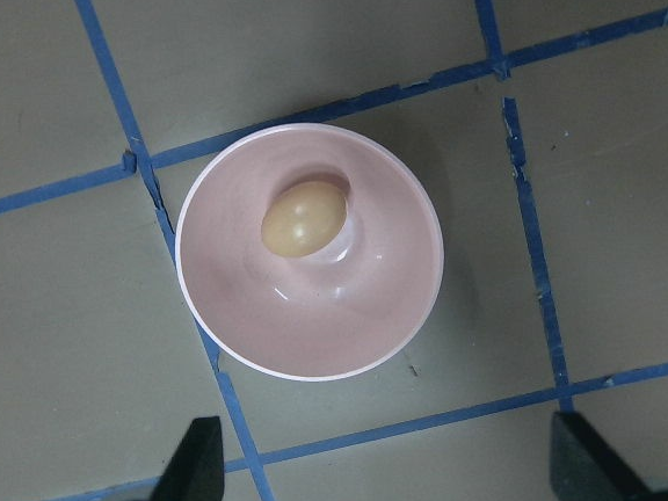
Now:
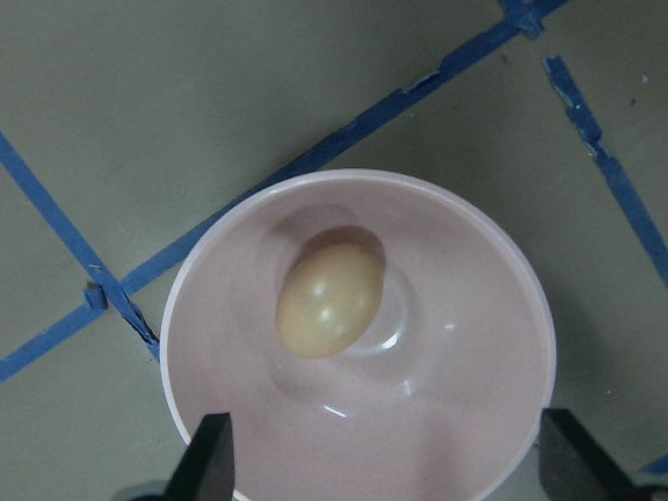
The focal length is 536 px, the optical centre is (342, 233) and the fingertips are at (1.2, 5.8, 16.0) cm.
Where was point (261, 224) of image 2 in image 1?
[272, 149]
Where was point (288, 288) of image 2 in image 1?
[279, 202]
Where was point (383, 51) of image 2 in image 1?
[394, 54]
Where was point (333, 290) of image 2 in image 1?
[310, 213]
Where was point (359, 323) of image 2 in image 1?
[319, 242]
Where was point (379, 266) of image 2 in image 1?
[346, 206]
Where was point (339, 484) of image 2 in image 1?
[269, 340]
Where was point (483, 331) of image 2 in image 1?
[399, 270]
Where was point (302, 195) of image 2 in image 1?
[306, 137]
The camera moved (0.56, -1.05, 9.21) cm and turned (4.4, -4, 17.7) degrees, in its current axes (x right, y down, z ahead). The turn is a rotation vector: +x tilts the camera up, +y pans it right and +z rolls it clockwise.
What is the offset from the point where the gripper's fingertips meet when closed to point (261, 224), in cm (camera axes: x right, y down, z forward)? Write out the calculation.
Match in image 1: (272, 149)
Lens distortion: small
Corrected for the turn = (272, 149) rotated by (-4.4, 4, -17.7) degrees = (294, 210)
Parallax in x = 294 - 261 = 33 px
Pixels from centre = 294 - 342 = -48 px
Depth = (focal length * move right - pixels from centre * move ahead) / parallax = (536 * 0.56 - (-48) * 9.21) / 33 = (300.16 - (-442.08)) / 33 = 742.24 / 33 = 22.5 cm
Right of the camera = (x - centre x) * depth / focal length = (261 - 342) * 22.5 / 536 = -3.4 cm
Down from the camera = (y - centre y) * depth / focal length = (224 - 233) * 22.5 / 536 = -0.4 cm
From the fingertips = (right, down, depth) - fingertips = (-3.4, -0.4, 22.5) - (1.2, 5.8, 16.0) = (-4.6, -6.2, 6.5) cm
Between the fingers? no
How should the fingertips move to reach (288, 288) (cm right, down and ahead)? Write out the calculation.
Match in image 1: (279, 202)
Lens distortion: small
Corrected for the turn = (279, 202) rotated by (-4.4, 4, -17.7) degrees = (316, 257)
Parallax in y = 257 - 288 = -31 px
Pixels from centre = 257 - 233 = 24 px
Depth = (focal length * move down - pixels from centre * move ahead) / parallax = (536 * (-1.05) - 24 * 9.21) / (-31) = (-562.8 - 221.04) / (-31) = -783.84 / (-31) = 25.3 cm
Right of the camera = (x - centre x) * depth / focal length = (288 - 342) * 25.3 / 536 = -2.5 cm
Down from the camera = (y - centre y) * depth / focal length = (288 - 233) * 25.3 / 536 = 2.6 cm
From the fingertips = (right, down, depth) - fingertips = (-2.5, 2.6, 25.3) - (1.2, 5.8, 16.0) = (-3.7, -3.2, 9.3) cm
Between the fingers? no
